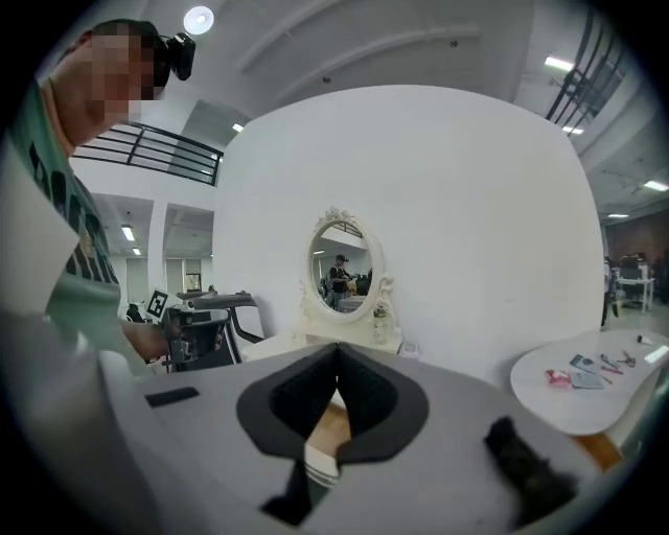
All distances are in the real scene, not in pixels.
* **point x=275, y=272 to point x=405, y=144 straight line:** 133.3 cm
* **point x=275, y=272 minus point x=386, y=287 depth:** 50.7 cm
* **sensor-to-point x=337, y=335 distance:** 87.0 cm
* **point x=337, y=335 to point x=307, y=278 dist:** 42.5 cm
* **deeper of point x=400, y=321 and point x=307, y=278:** Point x=307, y=278
